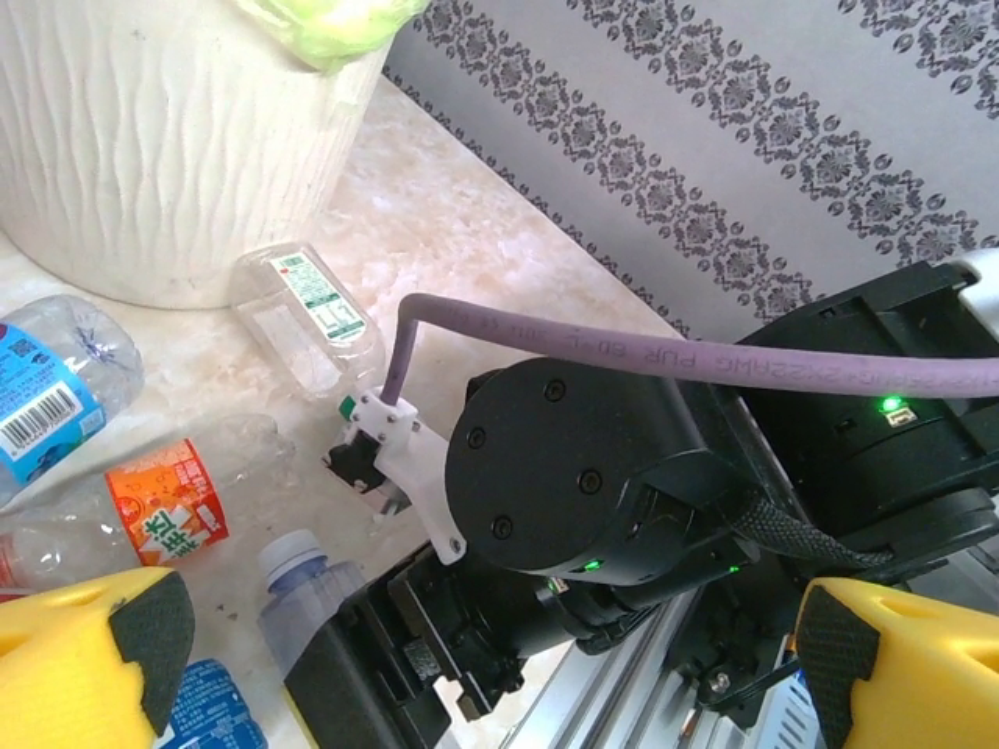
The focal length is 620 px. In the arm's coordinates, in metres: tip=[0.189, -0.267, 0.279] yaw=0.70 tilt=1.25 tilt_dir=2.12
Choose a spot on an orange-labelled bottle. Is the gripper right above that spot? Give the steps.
Orange-labelled bottle: pixel (158, 506)
Going straight down, the gripper lands: below the picture
Error right in the picture ≈ -0.076 m
Error up in the picture ≈ 0.113 m
Picture right, in the arm's axes = (cos(yaw), sin(yaw)) = (cos(0.70), sin(0.70)) = (0.765, 0.644)
Picture up, in the arm's axes = (-sin(yaw), cos(yaw)) = (-0.644, 0.765)
Move = error right × picture right + error up × picture up = -0.076 × (0.765, 0.644) + 0.113 × (-0.644, 0.765) = (-0.131, 0.038) m
New position = tip + move = (0.189, -0.267) + (-0.131, 0.038) = (0.058, -0.229) m
Distance to move = √((-0.131)² + 0.038²) = 0.136 m
Lined up (within 0.02 m)? 0.136 ≥ 0.02, so no
